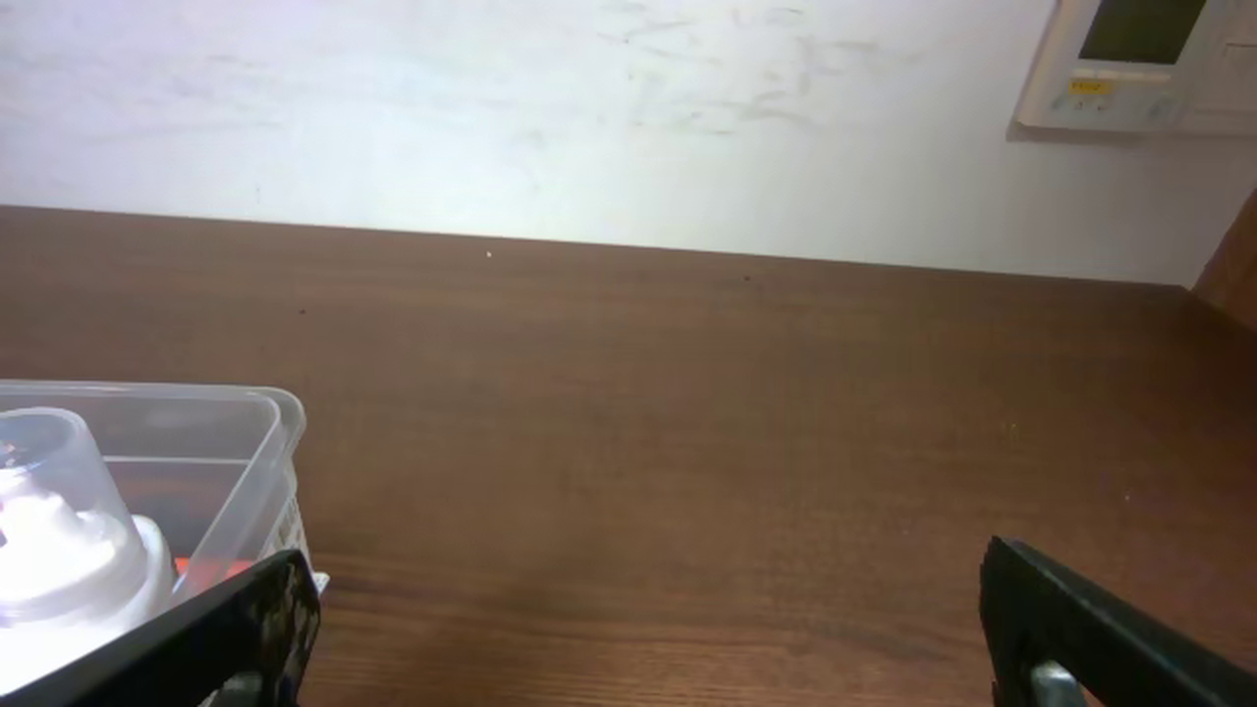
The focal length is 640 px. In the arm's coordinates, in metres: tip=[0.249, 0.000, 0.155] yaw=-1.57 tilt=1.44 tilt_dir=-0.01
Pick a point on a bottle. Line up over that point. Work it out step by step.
Bottle: at (85, 556)
Going straight down, the gripper lands: below the image
Offset right in the image ≈ -0.127 m
Offset up in the image ≈ 0.040 m
Image right, in the arm's axes = (cos(yaw), sin(yaw)) = (cos(-1.57), sin(-1.57)) = (0.001, -1.000)
Image up, in the arm's axes = (-sin(yaw), cos(yaw)) = (1.000, 0.001)
Move = offset right × image right + offset up × image up = -0.127 × (0.001, -1.000) + 0.040 × (1.000, 0.001) = (0.040, 0.127) m
Target = tip + move = (0.249, 0.000) + (0.040, 0.127) = (0.289, 0.127) m
Length of the move = √(0.040² + 0.127²) = 0.133 m
Lined up already (within 0.02 m)? 0.133 ≥ 0.02, so no
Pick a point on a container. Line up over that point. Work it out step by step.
Container: at (193, 440)
Going straight down, the gripper lands: below the image
Offset right in the image ≈ -0.162 m
Offset up in the image ≈ 0.127 m
Image right, in the arm's axes = (cos(yaw), sin(yaw)) = (cos(-1.57), sin(-1.57)) = (0.001, -1.000)
Image up, in the arm's axes = (-sin(yaw), cos(yaw)) = (1.000, 0.001)
Move = offset right × image right + offset up × image up = -0.162 × (0.001, -1.000) + 0.127 × (1.000, 0.001) = (0.127, 0.162) m
Target = tip + move = (0.249, 0.000) + (0.127, 0.162) = (0.376, 0.162) m
Length of the move = √(0.127² + 0.162²) = 0.206 m
Lined up already (within 0.02 m)? 0.206 ≥ 0.02, so no
